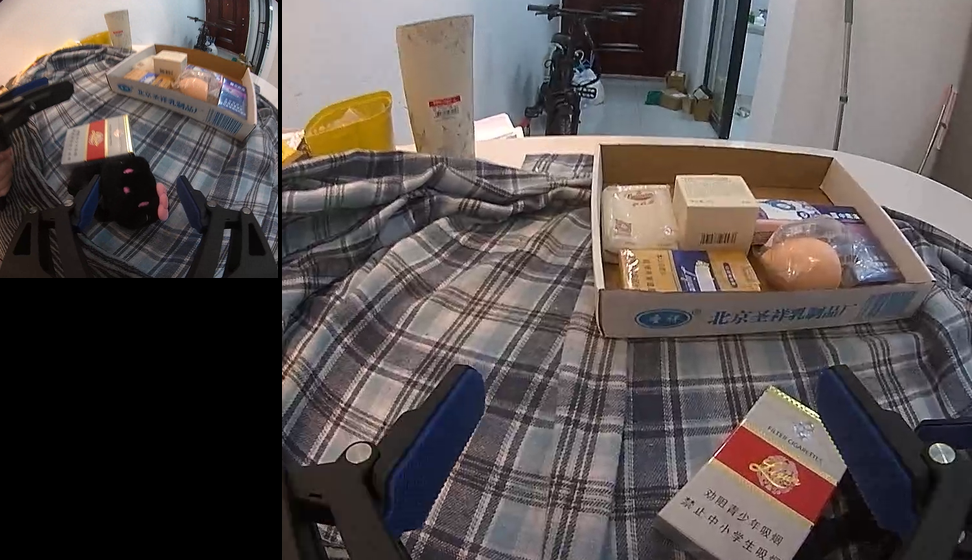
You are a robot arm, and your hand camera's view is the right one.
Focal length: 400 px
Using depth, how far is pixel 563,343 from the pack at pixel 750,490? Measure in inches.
5.0 in

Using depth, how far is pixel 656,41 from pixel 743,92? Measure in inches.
62.7 in

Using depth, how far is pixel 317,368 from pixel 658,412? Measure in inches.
7.8 in

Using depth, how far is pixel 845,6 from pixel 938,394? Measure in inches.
60.5 in

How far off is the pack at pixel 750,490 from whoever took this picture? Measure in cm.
14.2 cm

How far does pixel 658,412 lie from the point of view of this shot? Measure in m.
0.198 m

